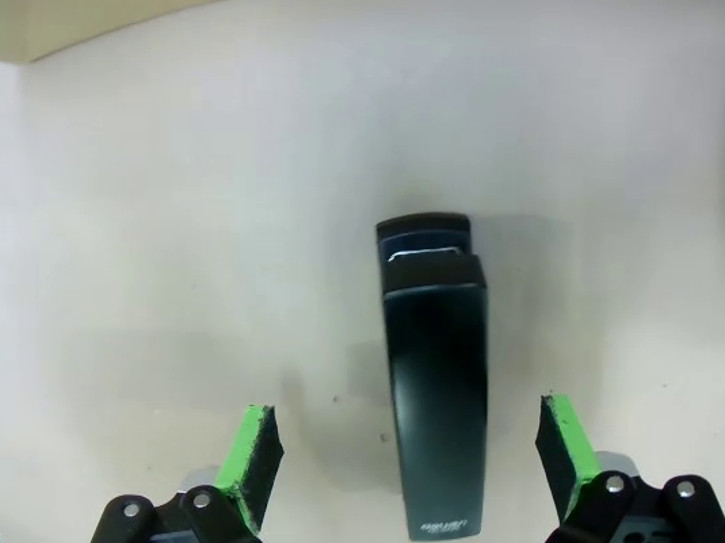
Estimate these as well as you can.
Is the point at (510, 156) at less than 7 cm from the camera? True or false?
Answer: false
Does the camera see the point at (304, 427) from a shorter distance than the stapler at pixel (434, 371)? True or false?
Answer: false
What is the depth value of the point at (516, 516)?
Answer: Looks like 20.2 cm.
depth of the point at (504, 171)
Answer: 16.4 cm, roughly.
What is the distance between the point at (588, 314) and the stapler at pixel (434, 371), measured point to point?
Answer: Around 8.1 cm, point to point.
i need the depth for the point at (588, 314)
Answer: The camera is 17.5 cm from the point at (588, 314).
